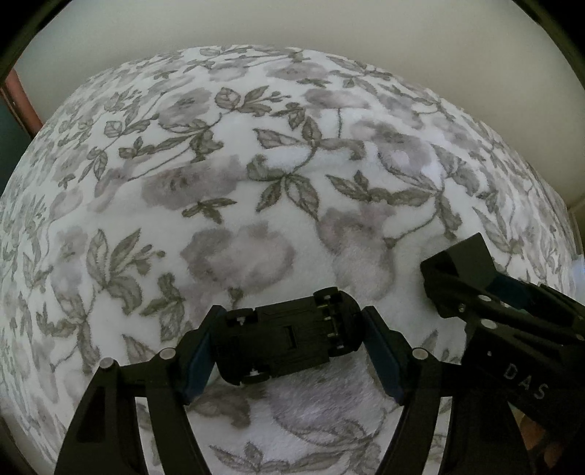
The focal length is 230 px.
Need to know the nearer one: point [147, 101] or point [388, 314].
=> point [388, 314]
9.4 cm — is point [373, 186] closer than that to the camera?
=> No
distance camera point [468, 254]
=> About 9.8 cm.
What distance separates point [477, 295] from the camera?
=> The depth is 7.9 cm.
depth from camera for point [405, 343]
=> 7.5 cm.
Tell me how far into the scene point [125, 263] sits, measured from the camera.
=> I'd say 12.2 cm.
